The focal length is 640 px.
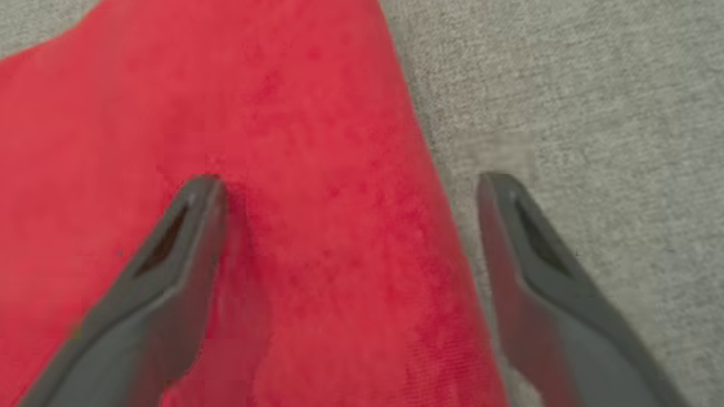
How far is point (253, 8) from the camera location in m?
0.128

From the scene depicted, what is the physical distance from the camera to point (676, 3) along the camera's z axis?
0.135 m

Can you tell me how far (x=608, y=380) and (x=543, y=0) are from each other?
98 millimetres

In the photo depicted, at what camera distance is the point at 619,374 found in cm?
7.3

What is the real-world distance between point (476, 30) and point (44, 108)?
0.335 feet

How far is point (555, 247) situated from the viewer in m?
0.090

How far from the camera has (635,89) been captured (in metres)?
0.130

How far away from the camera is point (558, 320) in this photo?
0.080 meters

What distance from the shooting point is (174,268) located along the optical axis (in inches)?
3.36

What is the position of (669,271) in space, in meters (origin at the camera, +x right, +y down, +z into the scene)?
(0.054, 0.012, 0.116)

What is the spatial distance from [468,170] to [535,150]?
0.014 m

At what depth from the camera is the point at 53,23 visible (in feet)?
0.593

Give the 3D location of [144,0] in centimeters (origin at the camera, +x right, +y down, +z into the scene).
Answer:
(-4.8, -4.5, 13.6)

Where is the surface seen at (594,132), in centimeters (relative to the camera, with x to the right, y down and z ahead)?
(4.6, -1.4, 12.8)

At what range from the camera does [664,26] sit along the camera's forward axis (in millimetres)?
134
